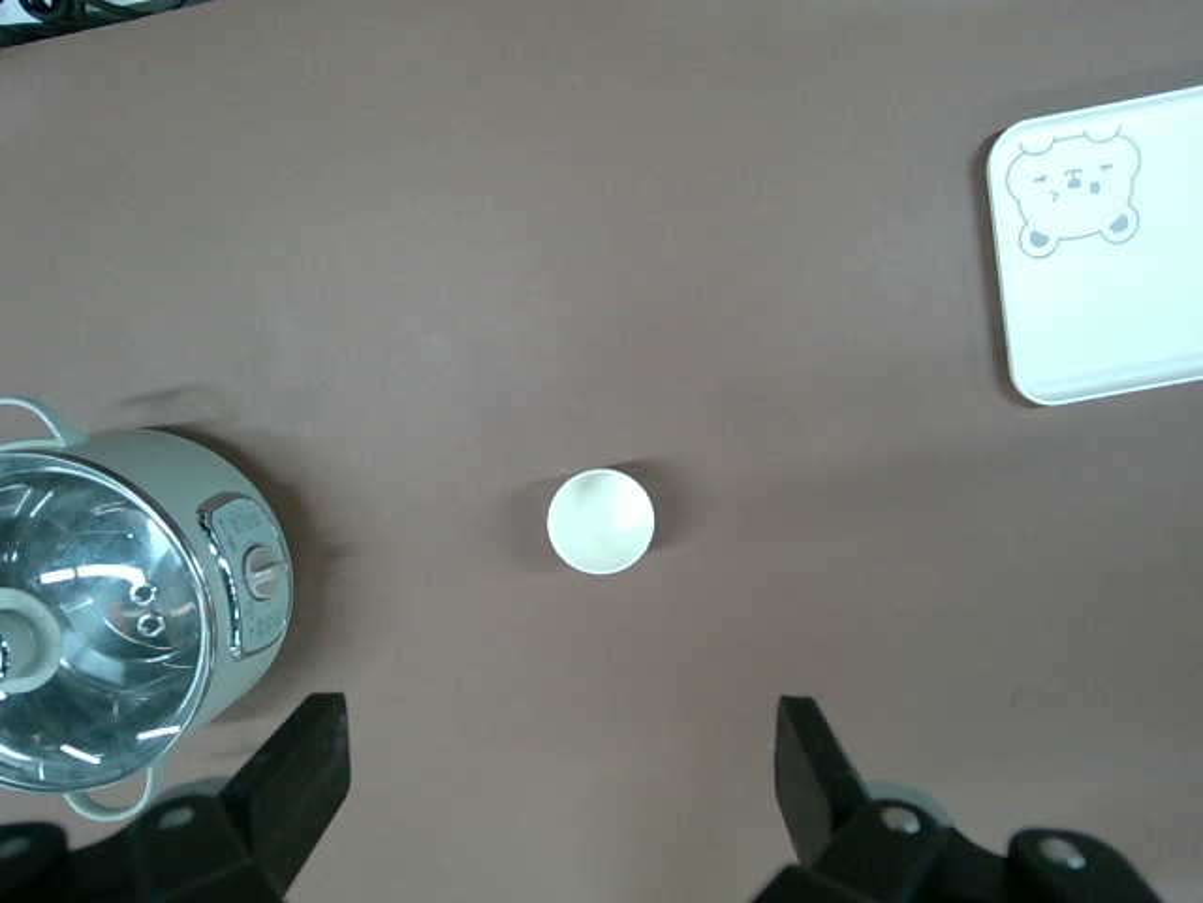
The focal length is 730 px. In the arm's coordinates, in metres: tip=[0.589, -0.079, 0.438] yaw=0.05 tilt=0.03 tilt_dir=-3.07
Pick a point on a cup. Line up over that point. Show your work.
Cup: at (598, 516)
Where the gripper would land: (610, 494)
Gap right in the picture ≈ -0.010 m
Gap up in the picture ≈ -0.019 m
Picture right, in the arm's axes = (cos(yaw), sin(yaw)) = (cos(0.05), sin(0.05)) = (0.999, 0.050)
Picture up, in the arm's axes = (-sin(yaw), cos(yaw)) = (-0.050, 0.999)
Move = gap right × picture right + gap up × picture up = -0.010 × (0.999, 0.050) + (-0.019) × (-0.050, 0.999) = (-0.009, -0.019) m
New position = tip + move = (0.589, -0.079) + (-0.009, -0.019) = (0.580, -0.098) m
Length of the move = √((-0.009)² + (-0.019)²) = 0.021 m
Lined up before moving (within 0.02 m)? 0.021 ≥ 0.02, so no
